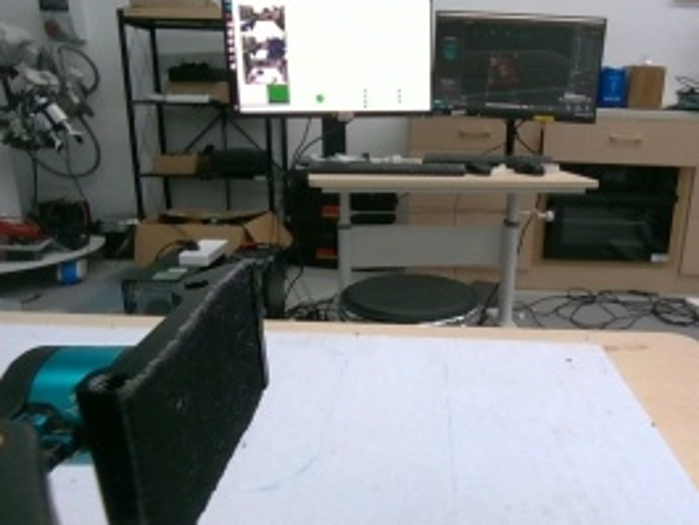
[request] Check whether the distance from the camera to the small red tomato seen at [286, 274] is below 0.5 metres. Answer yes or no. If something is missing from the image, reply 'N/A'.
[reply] N/A
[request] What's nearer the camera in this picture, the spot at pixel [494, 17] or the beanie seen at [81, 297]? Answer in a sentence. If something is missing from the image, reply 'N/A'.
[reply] N/A
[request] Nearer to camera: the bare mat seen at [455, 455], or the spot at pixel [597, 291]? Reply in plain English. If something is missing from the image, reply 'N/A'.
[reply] The bare mat seen at [455, 455], by the look of it.
